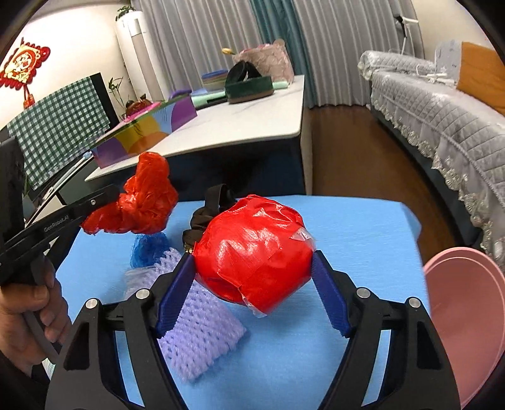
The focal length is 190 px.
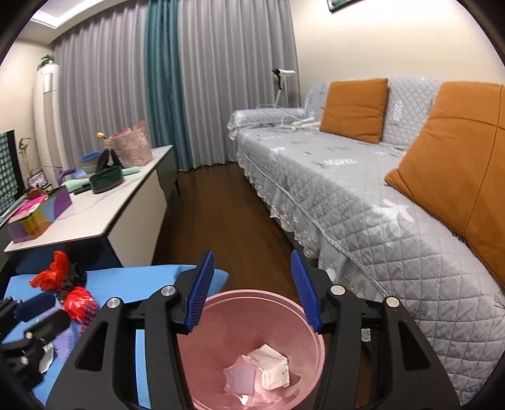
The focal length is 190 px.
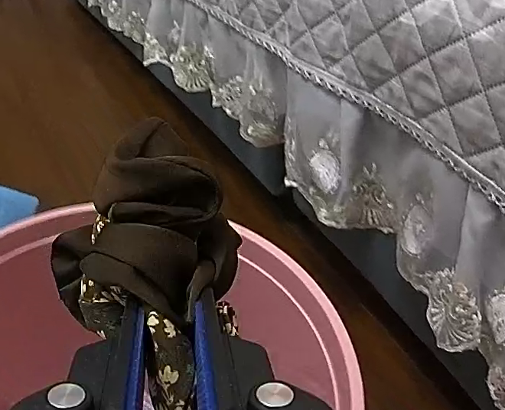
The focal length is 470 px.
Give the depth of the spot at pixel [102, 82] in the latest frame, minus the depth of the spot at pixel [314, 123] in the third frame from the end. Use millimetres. -390 millimeters.
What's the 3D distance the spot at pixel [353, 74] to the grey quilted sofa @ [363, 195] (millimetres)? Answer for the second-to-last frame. Approx. 1292 millimeters.
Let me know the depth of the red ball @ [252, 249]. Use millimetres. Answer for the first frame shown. Approx. 108 millimeters.
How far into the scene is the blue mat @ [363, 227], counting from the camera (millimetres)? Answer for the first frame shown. Approx. 206 millimeters.
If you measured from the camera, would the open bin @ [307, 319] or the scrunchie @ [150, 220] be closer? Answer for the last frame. The scrunchie.
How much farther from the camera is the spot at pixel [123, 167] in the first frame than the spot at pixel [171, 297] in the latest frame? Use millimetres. 214 millimeters.
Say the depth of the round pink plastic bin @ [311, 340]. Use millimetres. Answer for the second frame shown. Approx. 257 millimeters.
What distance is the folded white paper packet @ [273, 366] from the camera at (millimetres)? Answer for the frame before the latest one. Approx. 340 millimeters.
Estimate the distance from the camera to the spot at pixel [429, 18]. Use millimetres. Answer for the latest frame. Approx. 290 millimeters.
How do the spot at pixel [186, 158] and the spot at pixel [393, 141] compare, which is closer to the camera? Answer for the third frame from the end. The spot at pixel [186, 158].
